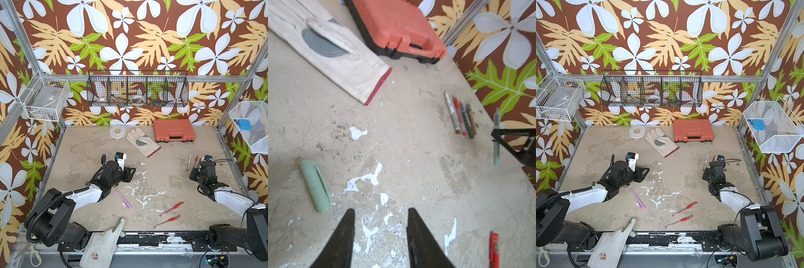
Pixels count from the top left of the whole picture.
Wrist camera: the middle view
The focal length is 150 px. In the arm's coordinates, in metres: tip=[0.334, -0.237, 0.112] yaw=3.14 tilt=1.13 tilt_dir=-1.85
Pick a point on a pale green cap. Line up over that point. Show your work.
Pale green cap: at (315, 185)
Going straight down, the gripper lands at: (337, 226)
Gap right in the image: about -0.033 m
Gap up in the image: about 0.034 m
Image right, in the arm's axes = (cos(yaw), sin(yaw)) = (cos(3.14), sin(3.14)) = (-1.000, 0.002)
Image up, in the arm's axes = (-sin(yaw), cos(yaw)) = (-0.002, -1.000)
Move = gap right * image right + gap up * image up = -0.033 * (-1.000, 0.002) + 0.034 * (-0.002, -1.000) = (0.033, -0.034) m
New position = tip + move = (0.334, -0.237) + (0.033, -0.034) = (0.367, -0.271) m
Length of the move = sqrt(0.033^2 + (-0.034)^2) = 0.047 m
Lined up before the move (within 0.02 m)? 0.047 >= 0.02, so no
